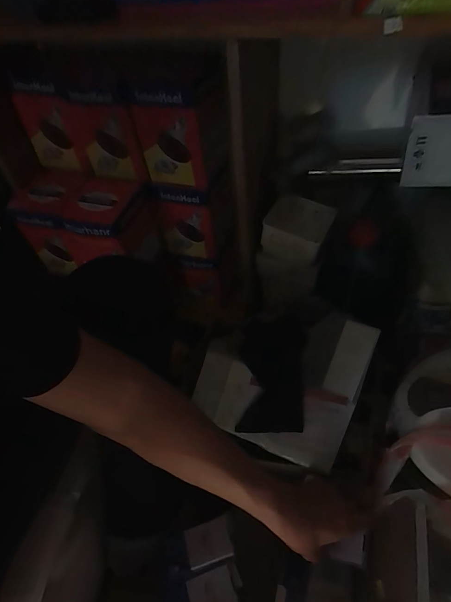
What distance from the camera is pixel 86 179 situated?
0.732 meters

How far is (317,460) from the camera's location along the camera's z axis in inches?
21.00

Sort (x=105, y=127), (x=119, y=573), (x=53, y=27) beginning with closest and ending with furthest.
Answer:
(x=119, y=573), (x=53, y=27), (x=105, y=127)

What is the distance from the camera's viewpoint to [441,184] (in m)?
0.506

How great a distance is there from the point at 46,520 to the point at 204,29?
70.3cm

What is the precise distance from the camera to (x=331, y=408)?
0.535 m

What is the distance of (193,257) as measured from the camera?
802 mm

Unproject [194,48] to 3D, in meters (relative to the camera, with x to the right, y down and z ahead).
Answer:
(-0.037, -0.304, 0.468)

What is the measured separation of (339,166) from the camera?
2.102 feet

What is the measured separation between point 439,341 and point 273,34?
0.534 metres

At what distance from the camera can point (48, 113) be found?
682 mm

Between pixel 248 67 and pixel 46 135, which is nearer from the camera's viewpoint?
pixel 248 67

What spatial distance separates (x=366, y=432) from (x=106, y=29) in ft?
2.471

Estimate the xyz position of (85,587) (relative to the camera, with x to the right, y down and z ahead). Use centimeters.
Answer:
(-20.9, 43.1, 49.0)

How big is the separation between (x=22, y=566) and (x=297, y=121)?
82.5 cm

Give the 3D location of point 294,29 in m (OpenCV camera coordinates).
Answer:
(0.074, -0.282, 0.404)

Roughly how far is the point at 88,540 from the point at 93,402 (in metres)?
0.371

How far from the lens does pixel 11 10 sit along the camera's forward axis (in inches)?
23.36

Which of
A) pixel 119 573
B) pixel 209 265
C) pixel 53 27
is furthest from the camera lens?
pixel 209 265

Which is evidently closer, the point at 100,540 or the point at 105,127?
the point at 100,540

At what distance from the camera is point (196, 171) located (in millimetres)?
659

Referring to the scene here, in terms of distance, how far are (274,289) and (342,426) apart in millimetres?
305

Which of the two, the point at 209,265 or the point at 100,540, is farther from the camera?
the point at 209,265
